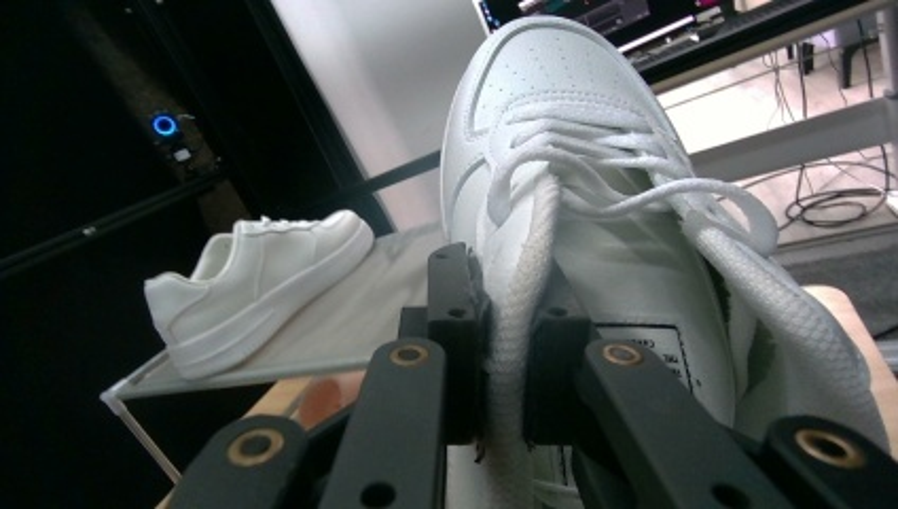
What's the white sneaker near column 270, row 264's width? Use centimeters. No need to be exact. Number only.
10
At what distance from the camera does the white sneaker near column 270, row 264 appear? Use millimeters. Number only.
456
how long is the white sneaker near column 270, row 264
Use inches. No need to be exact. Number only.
10
